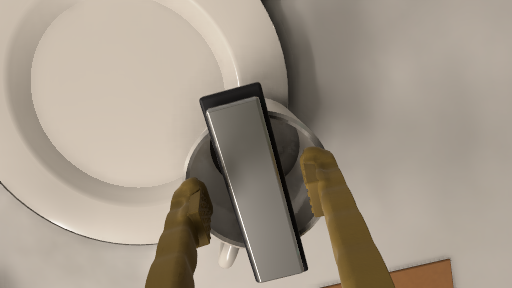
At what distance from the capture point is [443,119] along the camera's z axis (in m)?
0.286

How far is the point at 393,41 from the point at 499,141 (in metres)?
0.148

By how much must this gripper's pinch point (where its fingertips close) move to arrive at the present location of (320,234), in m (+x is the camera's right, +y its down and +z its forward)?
(0.068, 0.072, 0.143)

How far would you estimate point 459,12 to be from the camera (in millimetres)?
261

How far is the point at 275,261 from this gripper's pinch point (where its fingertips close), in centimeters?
4.7

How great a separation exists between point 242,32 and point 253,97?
0.117 meters

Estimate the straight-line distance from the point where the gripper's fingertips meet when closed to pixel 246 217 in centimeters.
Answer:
1.9

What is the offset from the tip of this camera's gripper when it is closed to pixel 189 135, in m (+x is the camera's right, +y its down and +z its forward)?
(-0.061, -0.031, 0.107)

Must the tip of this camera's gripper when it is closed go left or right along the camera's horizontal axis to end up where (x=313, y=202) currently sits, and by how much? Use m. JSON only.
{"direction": "right", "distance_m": 0.026}

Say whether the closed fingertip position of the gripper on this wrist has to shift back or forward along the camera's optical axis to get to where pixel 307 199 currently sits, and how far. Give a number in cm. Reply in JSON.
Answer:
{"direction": "forward", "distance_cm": 3.6}

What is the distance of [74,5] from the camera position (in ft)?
0.810

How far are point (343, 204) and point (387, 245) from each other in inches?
9.82

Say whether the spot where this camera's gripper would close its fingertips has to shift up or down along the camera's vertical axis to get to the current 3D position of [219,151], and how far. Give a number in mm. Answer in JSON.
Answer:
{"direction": "up", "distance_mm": 19}

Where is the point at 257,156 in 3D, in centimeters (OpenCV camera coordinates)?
(0.1, 0.7, 15.8)

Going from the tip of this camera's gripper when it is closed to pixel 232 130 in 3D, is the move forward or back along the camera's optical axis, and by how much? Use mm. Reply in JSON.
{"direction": "back", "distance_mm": 18}

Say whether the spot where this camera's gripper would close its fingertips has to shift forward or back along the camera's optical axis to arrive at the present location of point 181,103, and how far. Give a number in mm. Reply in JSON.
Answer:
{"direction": "forward", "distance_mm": 99}

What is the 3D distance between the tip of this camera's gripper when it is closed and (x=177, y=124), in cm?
13.2

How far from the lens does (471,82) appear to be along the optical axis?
0.910ft

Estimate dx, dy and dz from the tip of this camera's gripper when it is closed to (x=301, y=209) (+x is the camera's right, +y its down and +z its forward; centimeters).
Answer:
(3.2, 2.2, 3.5)

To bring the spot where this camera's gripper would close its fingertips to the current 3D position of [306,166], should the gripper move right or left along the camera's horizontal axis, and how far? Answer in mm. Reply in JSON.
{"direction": "right", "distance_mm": 26}
